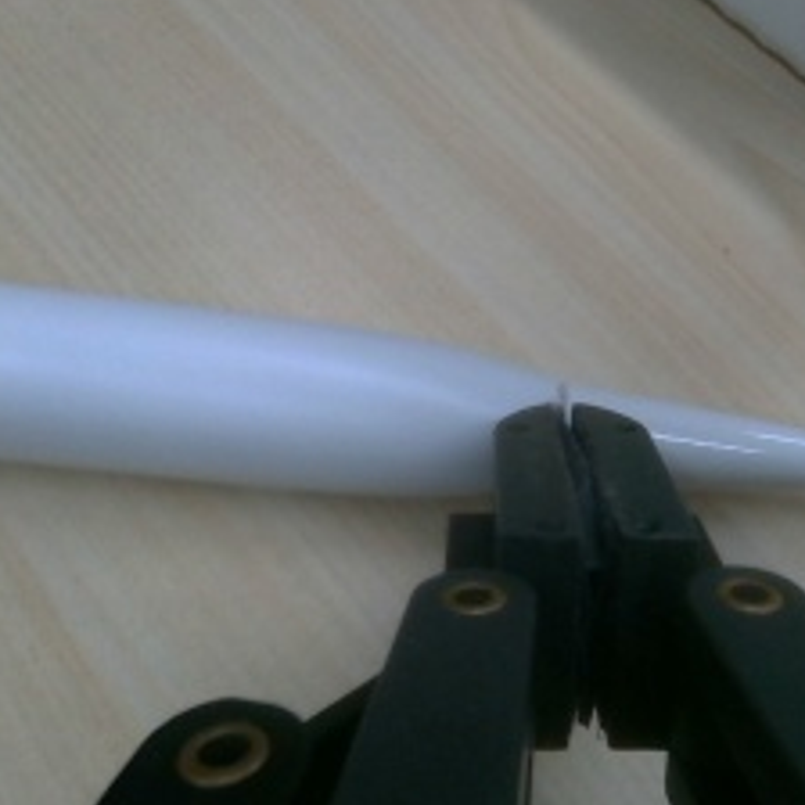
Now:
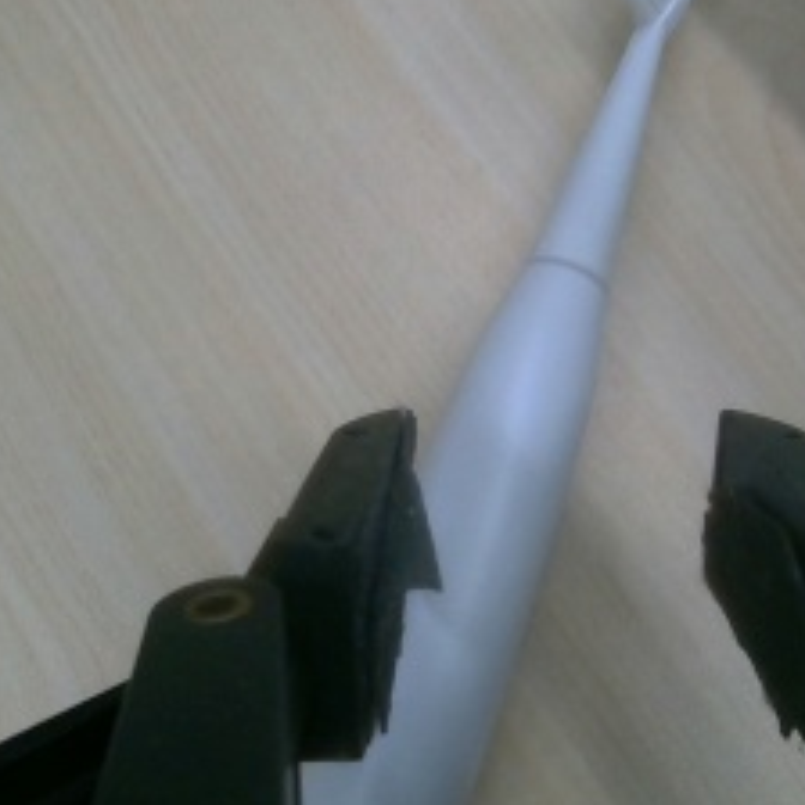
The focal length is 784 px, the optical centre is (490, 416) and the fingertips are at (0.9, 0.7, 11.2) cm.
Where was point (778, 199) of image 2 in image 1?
[514, 61]
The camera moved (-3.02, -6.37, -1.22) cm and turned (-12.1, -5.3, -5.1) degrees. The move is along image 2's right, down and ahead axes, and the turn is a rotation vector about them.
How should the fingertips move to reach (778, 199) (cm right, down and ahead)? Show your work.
Match in image 1: (514, 61)
Lens distortion: small
With the camera's turn undone = (514, 61) rotated by (12.1, 5.3, 5.1) degrees = (640, -160)
Parallax in y = -160 − 199 = -359 px
Pixels from centre = -160 − 416 = -576 px
Depth = (focal length × move down − pixels from centre × move ahead) ÷ parallax = (784 × (-6.37) − (-576) × (-1.22)) ÷ (-359) = (-4994.08 − 702.72) ÷ (-359) = -5696.8 ÷ (-359) = 15.9 cm
Right of the camera = (x − centre x) × depth ÷ focal length = (778 − 490) × 15.9 ÷ 784 = 5.8 cm
Down from the camera = (y − centre y) × depth ÷ focal length = (199 − 416) × 15.9 ÷ 784 = -4.4 cm
Offset = (right, down, depth) − fingertips = (5.8, -4.4, 15.9) − (0.9, 0.7, 11.2) = (4.9, -5.1, 4.7) cm
Between the fingers? no
